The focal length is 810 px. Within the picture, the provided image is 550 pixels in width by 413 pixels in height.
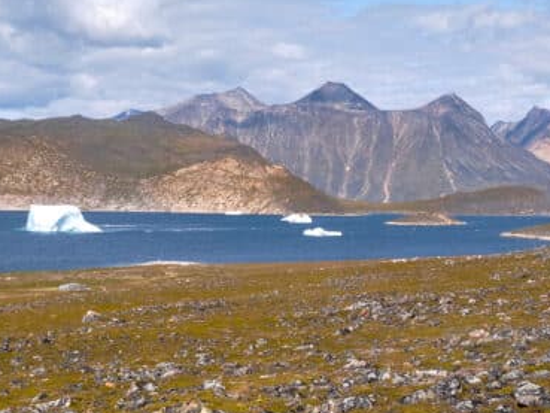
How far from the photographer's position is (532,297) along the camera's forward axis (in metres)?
54.6

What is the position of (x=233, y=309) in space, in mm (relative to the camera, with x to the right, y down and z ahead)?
(-3472, 8506, 65586)

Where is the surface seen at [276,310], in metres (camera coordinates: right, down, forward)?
(0.05, 8.17, 62.24)

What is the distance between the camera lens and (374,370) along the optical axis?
33729 millimetres

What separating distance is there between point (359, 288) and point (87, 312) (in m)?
25.0

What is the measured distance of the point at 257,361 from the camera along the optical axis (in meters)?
40.2

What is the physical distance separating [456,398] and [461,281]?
160 ft

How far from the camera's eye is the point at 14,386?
3782 cm

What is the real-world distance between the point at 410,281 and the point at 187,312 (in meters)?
24.7

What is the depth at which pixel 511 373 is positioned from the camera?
95.8 feet

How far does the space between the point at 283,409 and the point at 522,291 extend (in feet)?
116

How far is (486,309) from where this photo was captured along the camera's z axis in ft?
167

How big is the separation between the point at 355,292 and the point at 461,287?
30.0ft

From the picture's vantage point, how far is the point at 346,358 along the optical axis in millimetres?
38666

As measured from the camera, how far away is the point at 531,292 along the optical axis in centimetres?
5771

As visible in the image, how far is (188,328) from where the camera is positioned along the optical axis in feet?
181

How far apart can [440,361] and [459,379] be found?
515 centimetres

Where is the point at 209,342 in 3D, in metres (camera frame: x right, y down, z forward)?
(-4.06, 8.39, 49.09)
